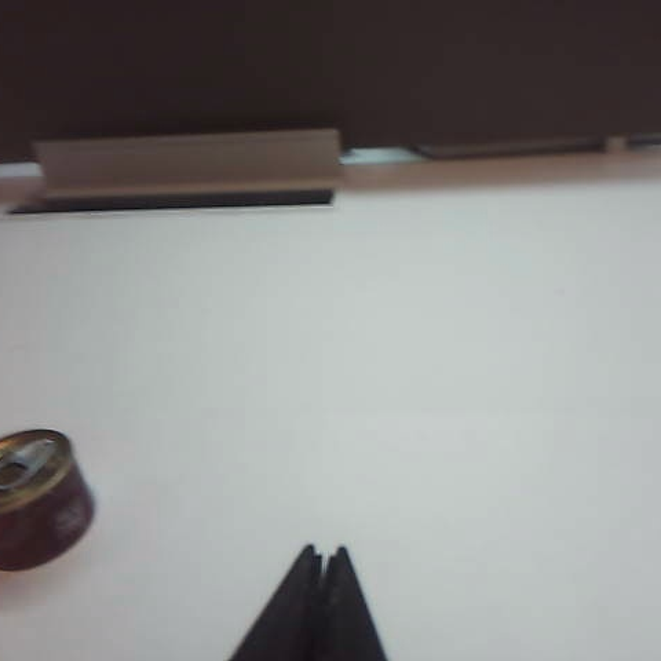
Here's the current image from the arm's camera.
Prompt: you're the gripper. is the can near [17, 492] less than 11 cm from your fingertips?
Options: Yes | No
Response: No

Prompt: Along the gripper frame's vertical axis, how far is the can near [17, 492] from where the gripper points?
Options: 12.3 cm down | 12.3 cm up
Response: 12.3 cm down

